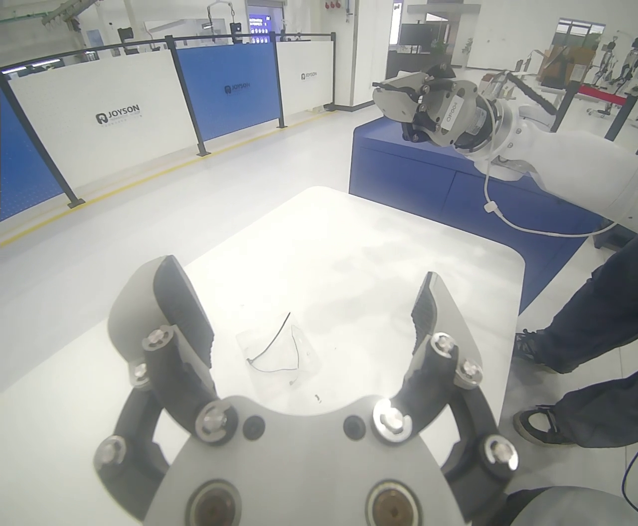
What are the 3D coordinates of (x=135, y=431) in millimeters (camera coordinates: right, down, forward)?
(-50, 48, 64)

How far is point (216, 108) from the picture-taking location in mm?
2868

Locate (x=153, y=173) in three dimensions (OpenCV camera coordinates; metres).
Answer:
(-1.763, -1.006, 2.622)

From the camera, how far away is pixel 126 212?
2.024 m

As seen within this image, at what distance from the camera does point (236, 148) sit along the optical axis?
10.192 ft

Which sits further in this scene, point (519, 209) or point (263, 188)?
point (263, 188)

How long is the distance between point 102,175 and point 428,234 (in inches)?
120.41

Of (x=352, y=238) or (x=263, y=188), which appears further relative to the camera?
(x=263, y=188)

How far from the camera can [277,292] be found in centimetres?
46.2

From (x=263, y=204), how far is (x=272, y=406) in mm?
1862

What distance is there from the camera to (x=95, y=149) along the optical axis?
2.159m

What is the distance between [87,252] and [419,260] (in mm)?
2173

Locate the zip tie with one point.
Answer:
[282, 326]

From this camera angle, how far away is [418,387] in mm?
71

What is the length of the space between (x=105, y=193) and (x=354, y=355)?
3039 mm

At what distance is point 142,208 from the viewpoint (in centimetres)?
206.3

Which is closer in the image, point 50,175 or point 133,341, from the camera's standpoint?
point 133,341

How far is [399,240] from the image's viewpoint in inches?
22.12
